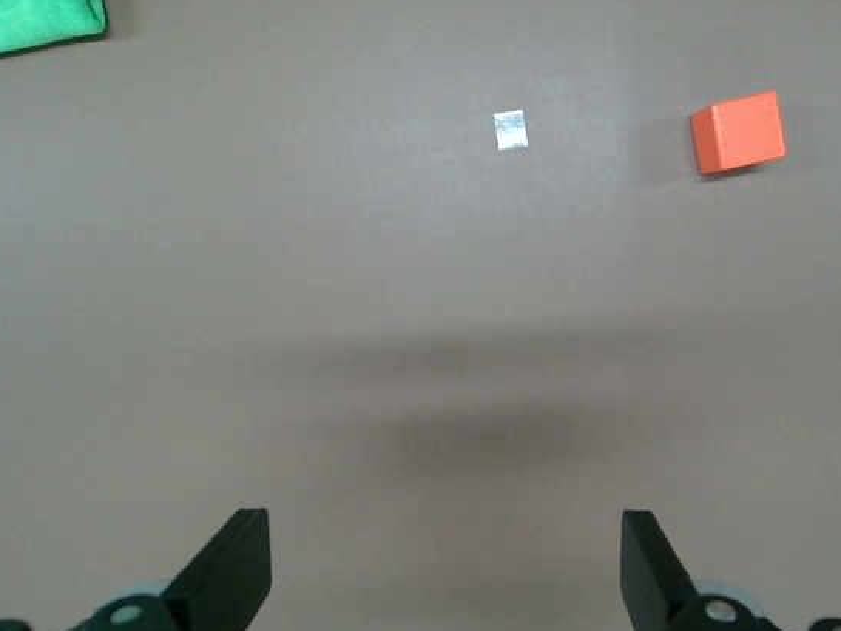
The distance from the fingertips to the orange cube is thirty-nine centimetres.
